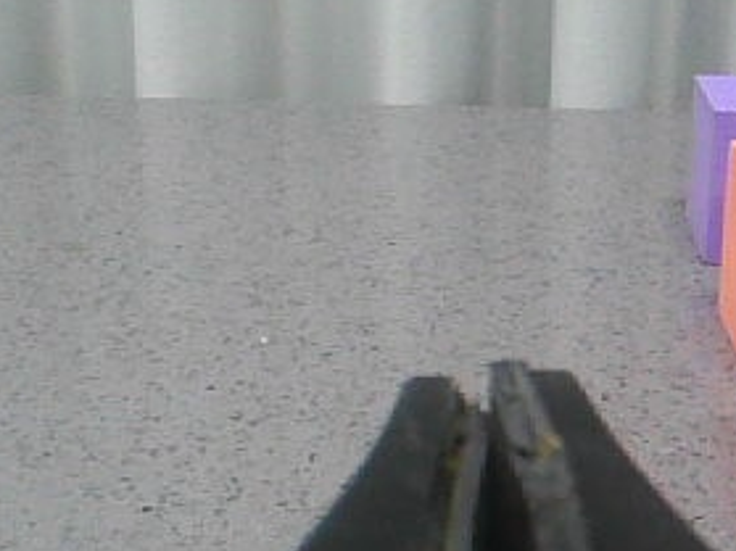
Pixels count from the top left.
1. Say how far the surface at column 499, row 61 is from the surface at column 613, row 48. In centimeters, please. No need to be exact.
About 7 centimeters.
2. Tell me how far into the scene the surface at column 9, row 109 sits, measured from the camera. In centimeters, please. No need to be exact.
I'd estimate 71 centimeters.
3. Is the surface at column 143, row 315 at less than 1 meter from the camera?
yes
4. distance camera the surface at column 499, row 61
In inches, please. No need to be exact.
I'd estimate 29 inches.
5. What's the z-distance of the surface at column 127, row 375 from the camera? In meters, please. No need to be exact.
Looks like 0.40 meters.
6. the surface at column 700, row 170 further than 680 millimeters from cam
no
